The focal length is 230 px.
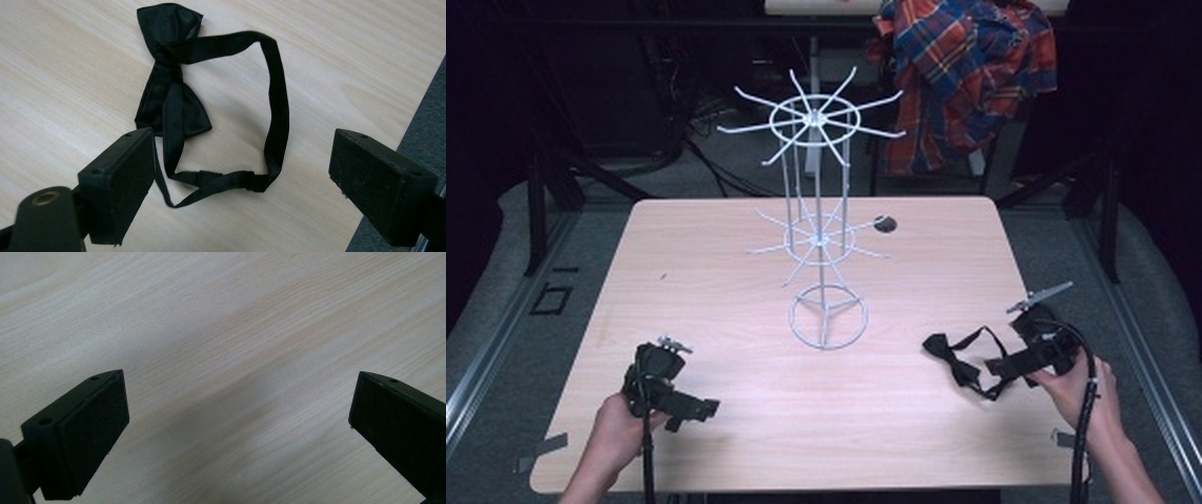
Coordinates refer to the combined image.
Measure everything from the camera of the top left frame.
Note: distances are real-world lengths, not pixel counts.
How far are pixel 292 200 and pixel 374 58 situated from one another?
5.05 inches

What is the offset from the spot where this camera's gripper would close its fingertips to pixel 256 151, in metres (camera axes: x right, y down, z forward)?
(0.016, 0.013, 0.056)

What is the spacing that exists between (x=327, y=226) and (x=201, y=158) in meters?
0.103

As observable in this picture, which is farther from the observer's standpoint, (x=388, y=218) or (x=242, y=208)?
(x=242, y=208)

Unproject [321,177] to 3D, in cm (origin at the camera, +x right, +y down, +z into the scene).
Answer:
(7.2, 3.8, 16.7)

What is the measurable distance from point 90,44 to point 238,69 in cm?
11.7

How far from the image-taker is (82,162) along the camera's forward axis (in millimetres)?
167

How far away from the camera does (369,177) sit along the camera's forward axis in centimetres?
7.5

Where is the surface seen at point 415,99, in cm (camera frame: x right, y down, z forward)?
(14.8, -2.1, 17.5)

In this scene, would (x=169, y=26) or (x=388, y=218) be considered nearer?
(x=388, y=218)

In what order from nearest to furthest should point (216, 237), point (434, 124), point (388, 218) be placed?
point (388, 218) < point (216, 237) < point (434, 124)

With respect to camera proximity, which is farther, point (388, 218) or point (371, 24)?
point (371, 24)

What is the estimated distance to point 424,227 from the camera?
0.212ft

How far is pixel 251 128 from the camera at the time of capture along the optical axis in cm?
17.1

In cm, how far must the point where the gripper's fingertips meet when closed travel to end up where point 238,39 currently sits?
5.1

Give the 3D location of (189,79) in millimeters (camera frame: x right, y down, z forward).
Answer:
(-25, -36, 175)

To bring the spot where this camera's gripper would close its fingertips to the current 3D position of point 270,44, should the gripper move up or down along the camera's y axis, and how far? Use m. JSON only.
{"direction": "up", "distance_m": 0.050}

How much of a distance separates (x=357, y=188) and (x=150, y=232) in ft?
0.452

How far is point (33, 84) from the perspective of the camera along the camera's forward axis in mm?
173

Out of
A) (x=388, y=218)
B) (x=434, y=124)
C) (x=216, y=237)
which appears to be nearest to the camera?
(x=388, y=218)

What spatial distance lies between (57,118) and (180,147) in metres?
0.097

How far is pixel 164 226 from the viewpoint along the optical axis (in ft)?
0.531

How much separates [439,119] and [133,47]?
904mm

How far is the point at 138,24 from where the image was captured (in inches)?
7.04

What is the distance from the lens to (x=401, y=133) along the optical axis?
172 millimetres

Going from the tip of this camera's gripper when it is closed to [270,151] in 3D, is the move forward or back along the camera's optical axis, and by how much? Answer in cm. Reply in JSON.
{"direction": "forward", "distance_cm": 4.7}

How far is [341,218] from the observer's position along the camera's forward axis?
16.4cm
